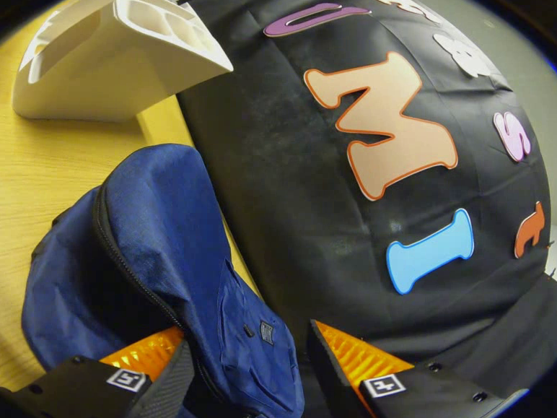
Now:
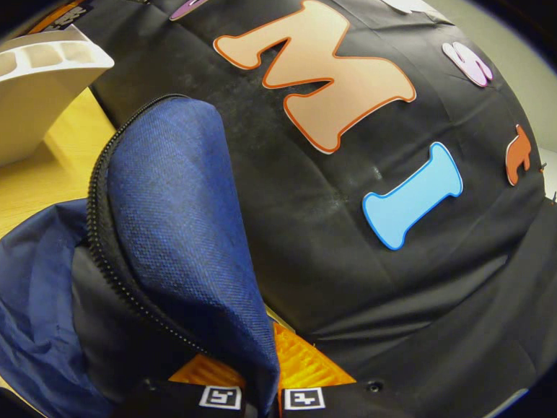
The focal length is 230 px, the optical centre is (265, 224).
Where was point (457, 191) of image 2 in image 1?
[467, 254]
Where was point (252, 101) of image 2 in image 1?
[322, 137]
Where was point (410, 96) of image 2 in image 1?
[452, 163]
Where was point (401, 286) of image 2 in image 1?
[396, 328]
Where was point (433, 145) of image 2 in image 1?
[458, 211]
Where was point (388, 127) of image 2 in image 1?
[426, 188]
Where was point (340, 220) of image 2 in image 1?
[364, 259]
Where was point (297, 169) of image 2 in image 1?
[343, 207]
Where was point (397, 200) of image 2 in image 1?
[416, 252]
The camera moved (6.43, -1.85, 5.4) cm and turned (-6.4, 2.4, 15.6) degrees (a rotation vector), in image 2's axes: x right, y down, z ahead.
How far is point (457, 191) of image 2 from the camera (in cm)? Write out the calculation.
Match in image 1: (467, 254)
Lens distortion: too large to triangulate
Depth by eye ≈ 44.4 cm
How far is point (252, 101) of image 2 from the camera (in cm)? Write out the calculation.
Match in image 1: (322, 137)
Lens distortion: too large to triangulate
Depth by eye ≈ 39.2 cm
